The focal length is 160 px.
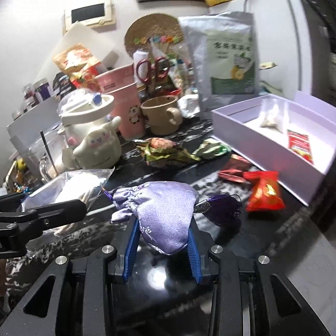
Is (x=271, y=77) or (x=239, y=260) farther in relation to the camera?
(x=271, y=77)

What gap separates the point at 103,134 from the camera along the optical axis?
0.24 metres

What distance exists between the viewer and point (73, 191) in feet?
0.43

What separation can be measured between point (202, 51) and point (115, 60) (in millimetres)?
486

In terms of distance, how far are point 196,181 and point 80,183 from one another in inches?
6.30

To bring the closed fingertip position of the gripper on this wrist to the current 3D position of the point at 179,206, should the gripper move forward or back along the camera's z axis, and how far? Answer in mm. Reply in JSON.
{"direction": "back", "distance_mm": 23}

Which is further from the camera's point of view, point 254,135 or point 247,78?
point 247,78

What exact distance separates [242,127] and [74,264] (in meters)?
0.26

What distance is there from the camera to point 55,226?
0.09 metres

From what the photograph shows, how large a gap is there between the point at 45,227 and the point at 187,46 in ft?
1.26

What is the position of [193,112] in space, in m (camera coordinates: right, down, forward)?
(0.065, -0.140, 0.379)

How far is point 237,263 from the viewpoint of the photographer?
0.201ft

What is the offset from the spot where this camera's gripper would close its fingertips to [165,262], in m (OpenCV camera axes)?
(0.001, 0.059, 0.024)

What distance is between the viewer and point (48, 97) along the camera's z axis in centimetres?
39.9

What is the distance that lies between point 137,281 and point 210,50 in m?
0.42

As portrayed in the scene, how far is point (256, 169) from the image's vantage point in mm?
227

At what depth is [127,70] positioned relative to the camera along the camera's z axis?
27.7cm

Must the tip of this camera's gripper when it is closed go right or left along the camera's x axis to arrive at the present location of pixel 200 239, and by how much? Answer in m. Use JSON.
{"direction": "right", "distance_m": 0.022}

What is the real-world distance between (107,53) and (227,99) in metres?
0.55

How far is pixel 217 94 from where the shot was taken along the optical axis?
0.34 m

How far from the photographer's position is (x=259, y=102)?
0.32m

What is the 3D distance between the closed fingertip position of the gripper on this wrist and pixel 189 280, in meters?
0.07

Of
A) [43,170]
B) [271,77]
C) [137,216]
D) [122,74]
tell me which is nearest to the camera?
[137,216]

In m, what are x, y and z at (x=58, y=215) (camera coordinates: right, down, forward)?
(-0.078, 0.033, 0.090)

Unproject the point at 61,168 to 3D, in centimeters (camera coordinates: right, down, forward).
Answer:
(-25.9, -0.2, 32.6)

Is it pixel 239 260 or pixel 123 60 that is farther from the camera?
pixel 123 60

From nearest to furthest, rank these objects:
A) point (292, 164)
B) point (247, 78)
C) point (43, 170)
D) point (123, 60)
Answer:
point (292, 164) < point (43, 170) < point (247, 78) < point (123, 60)
